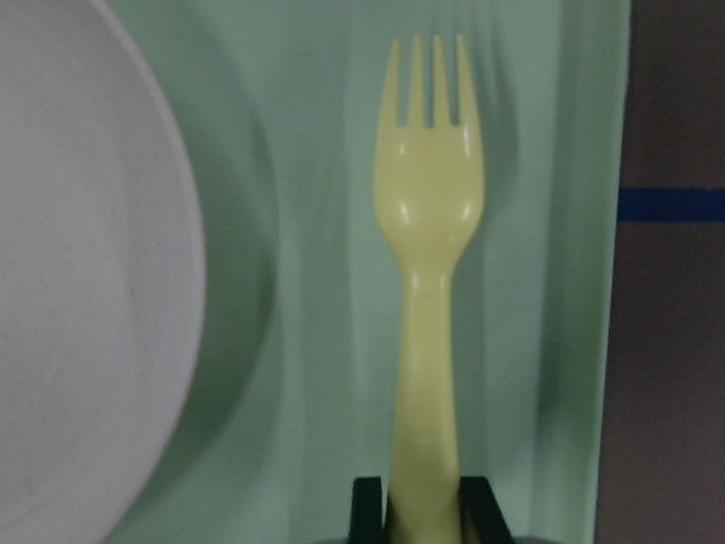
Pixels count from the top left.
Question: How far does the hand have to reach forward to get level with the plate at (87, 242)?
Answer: 0.7 inches

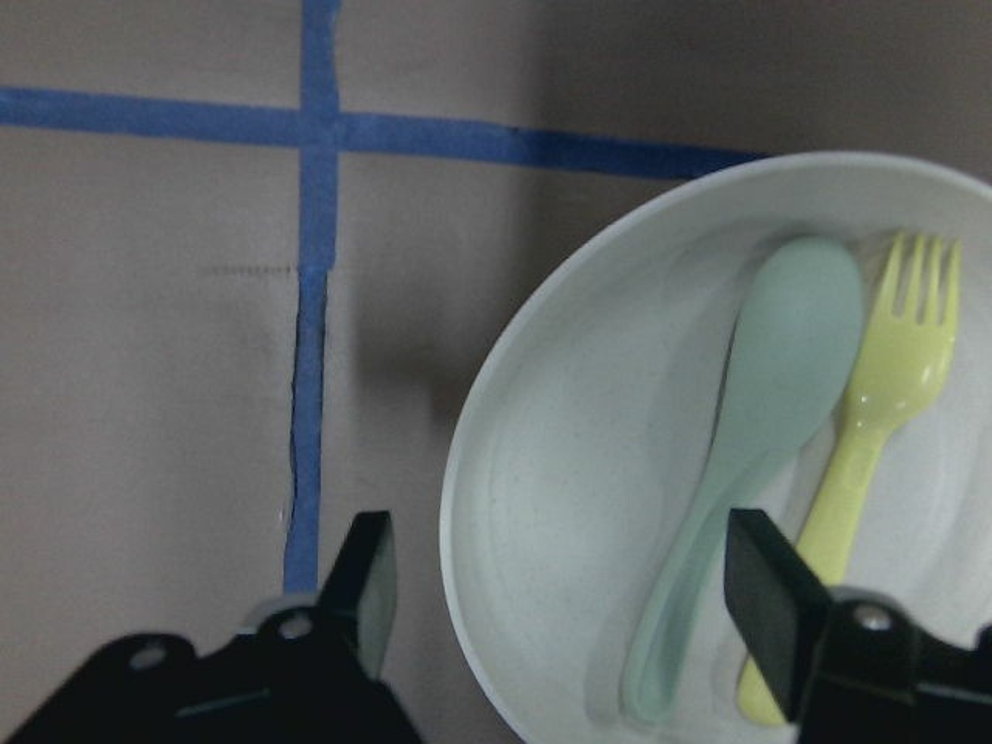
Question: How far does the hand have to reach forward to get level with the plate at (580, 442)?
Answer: 2.5 inches

